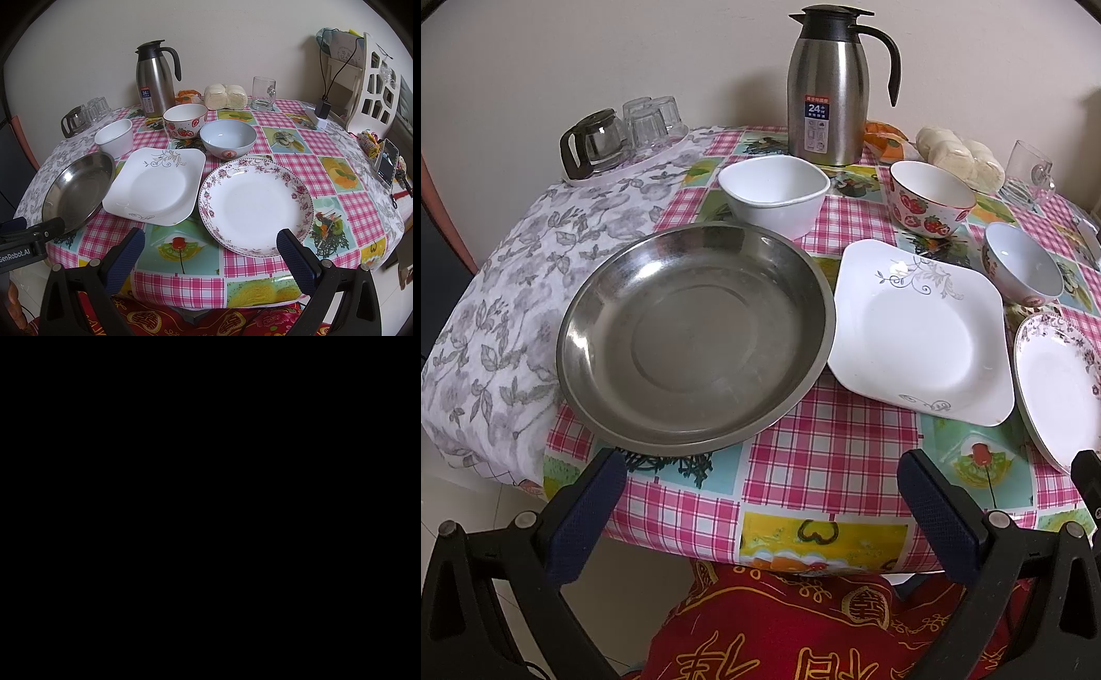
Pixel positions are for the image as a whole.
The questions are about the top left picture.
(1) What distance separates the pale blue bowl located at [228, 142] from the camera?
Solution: Approximately 34 cm
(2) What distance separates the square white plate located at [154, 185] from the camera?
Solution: Approximately 28 cm
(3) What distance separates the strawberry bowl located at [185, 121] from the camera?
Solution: Approximately 33 cm
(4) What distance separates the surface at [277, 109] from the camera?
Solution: Approximately 52 cm
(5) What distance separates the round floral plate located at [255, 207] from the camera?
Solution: Approximately 24 cm
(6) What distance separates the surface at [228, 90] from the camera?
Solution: Approximately 47 cm
